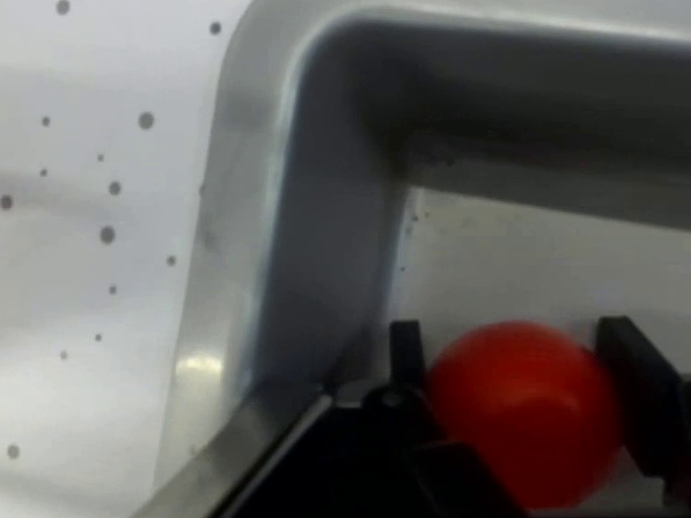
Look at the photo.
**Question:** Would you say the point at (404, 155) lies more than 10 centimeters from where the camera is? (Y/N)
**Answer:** Y

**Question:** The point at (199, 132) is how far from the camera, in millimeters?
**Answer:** 125 millimeters

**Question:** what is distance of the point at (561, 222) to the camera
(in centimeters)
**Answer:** 16.5 centimeters

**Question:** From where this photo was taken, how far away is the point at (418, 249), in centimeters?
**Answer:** 17.6 centimeters

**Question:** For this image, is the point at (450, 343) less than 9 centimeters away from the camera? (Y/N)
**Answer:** N

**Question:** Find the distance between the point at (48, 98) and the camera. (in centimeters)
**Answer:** 13.3 centimeters

